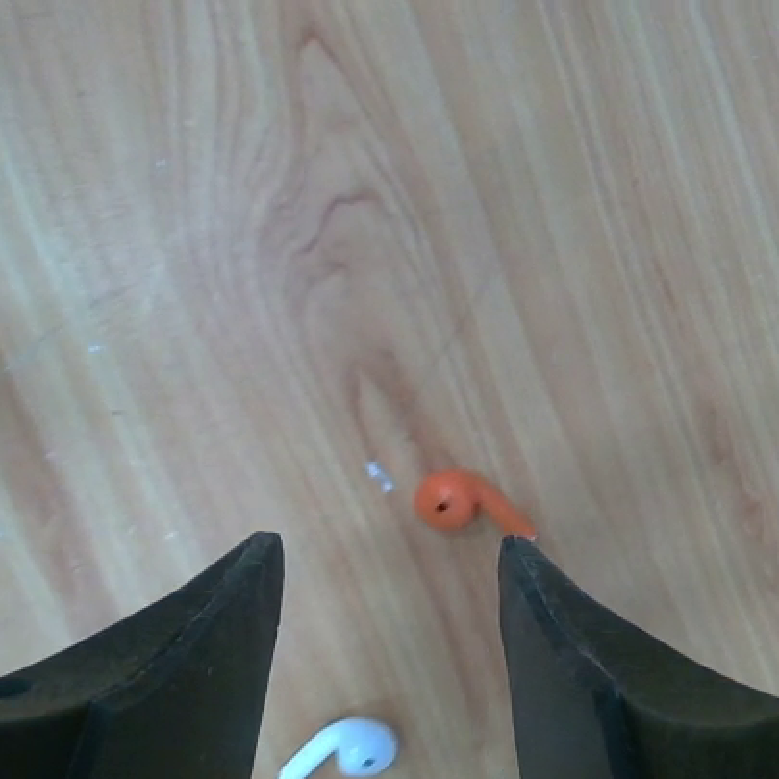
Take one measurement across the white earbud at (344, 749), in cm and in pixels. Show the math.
Physical span ≈ 2.9 cm
Edge pixels: (293, 756), (396, 742)
Apparent span = √((396 - 293)² + (756 - 742)²) = 104 px
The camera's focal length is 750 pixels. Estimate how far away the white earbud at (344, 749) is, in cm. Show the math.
Distance from the camera = focal length × physical span / apparent span = 750 × 2.9 / 104 = 20.9 cm
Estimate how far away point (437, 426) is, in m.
0.197
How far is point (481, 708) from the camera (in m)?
0.206
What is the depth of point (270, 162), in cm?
18.8
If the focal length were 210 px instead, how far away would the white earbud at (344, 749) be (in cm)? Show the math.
Distance from the camera = focal length × physical span / apparent span = 210 × 2.9 / 104 = 5.9 cm
